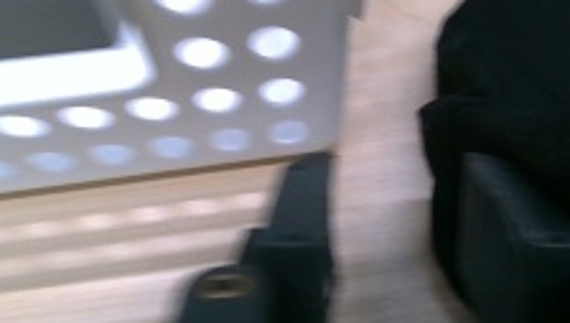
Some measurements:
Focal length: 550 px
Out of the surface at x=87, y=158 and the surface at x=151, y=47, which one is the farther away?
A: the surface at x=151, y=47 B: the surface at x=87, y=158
B
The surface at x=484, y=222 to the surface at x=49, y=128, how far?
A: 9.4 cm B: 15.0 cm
A
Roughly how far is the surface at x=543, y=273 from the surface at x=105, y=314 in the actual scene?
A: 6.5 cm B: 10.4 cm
B
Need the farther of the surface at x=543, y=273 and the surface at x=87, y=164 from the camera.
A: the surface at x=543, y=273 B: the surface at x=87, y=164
B
